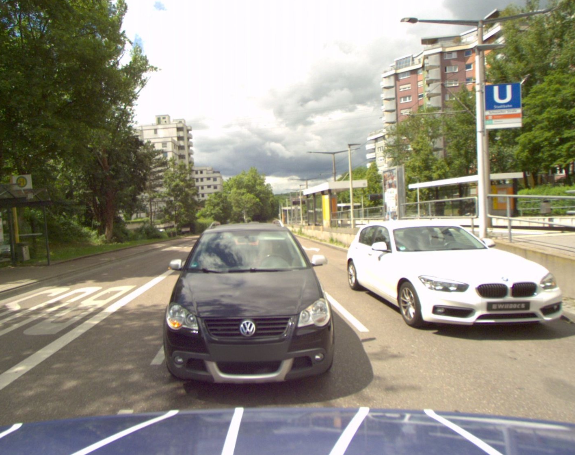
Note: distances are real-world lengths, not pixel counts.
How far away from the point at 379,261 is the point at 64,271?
10830 mm

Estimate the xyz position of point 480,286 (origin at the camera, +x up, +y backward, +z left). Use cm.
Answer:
(-72, -493, -231)

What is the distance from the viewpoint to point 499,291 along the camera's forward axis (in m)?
4.89

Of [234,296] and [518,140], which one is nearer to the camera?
[234,296]

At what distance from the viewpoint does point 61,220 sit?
25.5 meters

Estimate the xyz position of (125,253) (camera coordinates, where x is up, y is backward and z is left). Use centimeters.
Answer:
(-139, -1865, 873)

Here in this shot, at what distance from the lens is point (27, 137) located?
11.5 meters

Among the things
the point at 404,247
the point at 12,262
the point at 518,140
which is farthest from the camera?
the point at 518,140

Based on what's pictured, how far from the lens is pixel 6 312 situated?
673 centimetres

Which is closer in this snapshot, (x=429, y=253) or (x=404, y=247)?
(x=429, y=253)

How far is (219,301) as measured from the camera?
11.4 ft

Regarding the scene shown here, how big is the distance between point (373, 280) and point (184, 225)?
144 ft

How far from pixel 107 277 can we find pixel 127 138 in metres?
20.6

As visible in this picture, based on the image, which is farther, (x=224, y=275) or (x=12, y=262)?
(x=12, y=262)

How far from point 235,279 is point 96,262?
12.1 m

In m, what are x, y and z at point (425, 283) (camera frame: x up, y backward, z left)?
(-0.72, -5.10, -1.73)

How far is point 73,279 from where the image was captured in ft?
35.2

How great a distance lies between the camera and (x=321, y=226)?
25.9 meters

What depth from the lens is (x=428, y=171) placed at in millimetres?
54046

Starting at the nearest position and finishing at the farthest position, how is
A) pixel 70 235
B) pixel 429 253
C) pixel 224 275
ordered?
pixel 224 275 → pixel 429 253 → pixel 70 235

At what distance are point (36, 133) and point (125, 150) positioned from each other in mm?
19610

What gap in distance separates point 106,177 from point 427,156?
4355 cm

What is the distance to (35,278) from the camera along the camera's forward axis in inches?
406
